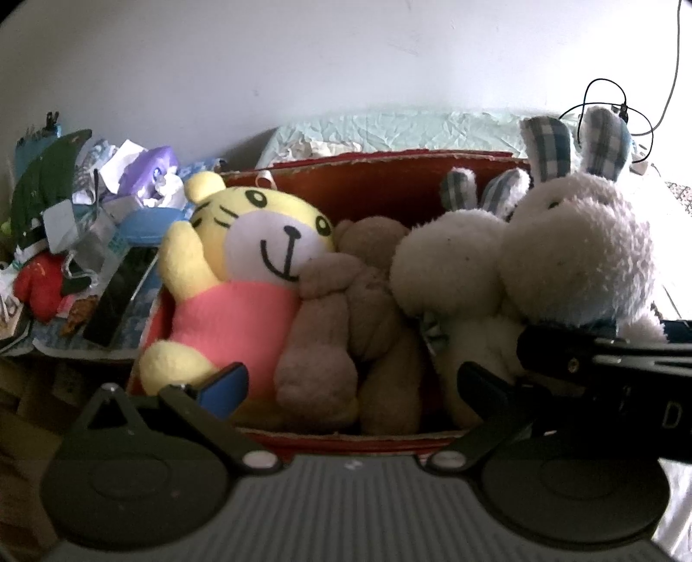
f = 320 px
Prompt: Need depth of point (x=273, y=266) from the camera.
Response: ~17.4 cm

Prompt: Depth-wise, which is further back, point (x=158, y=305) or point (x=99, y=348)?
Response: Point (x=99, y=348)

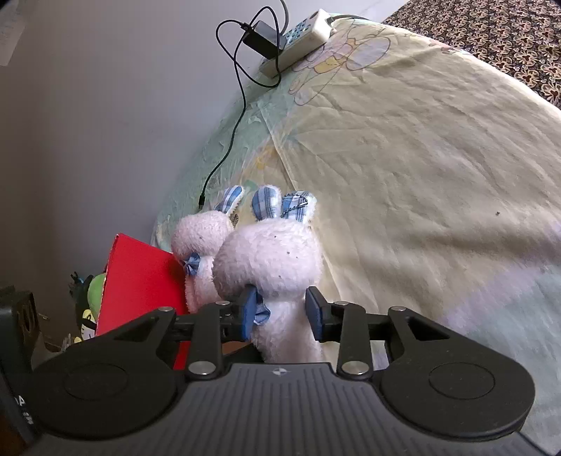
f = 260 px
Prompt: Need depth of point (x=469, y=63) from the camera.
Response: ~13.4 cm

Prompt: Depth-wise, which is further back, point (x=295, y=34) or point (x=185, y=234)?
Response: Point (x=295, y=34)

